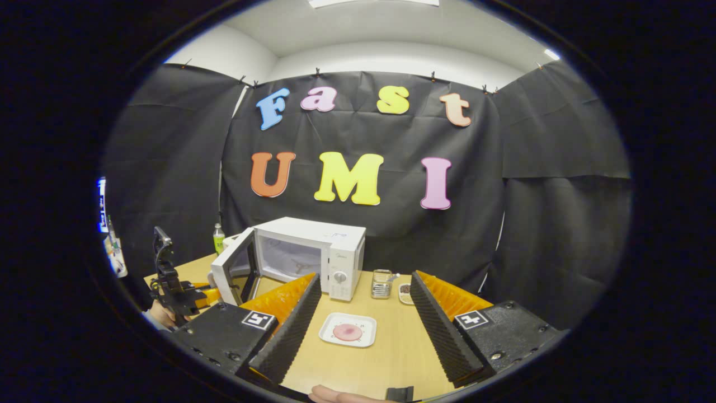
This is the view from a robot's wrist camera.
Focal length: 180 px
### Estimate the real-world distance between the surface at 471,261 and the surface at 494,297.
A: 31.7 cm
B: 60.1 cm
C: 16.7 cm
A

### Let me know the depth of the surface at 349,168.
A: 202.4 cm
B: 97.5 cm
B

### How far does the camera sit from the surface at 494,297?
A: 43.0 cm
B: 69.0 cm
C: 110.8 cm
B

